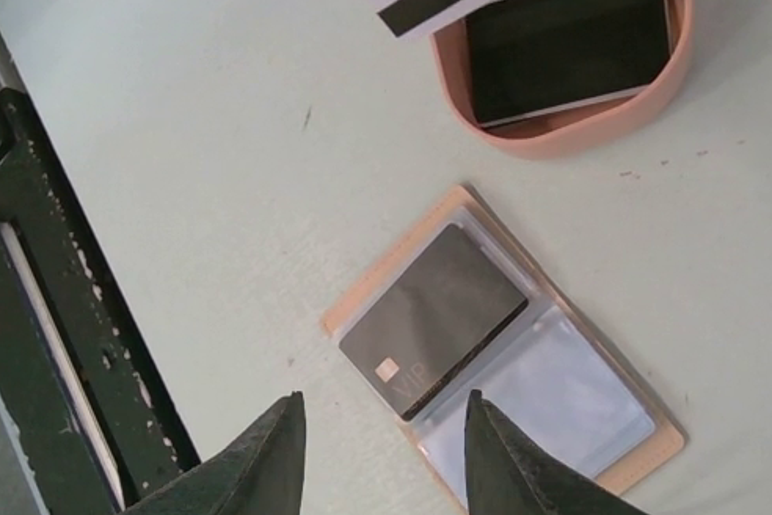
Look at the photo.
The black card located at [451, 303] sits 0.18 metres from the gripper's fingertips.
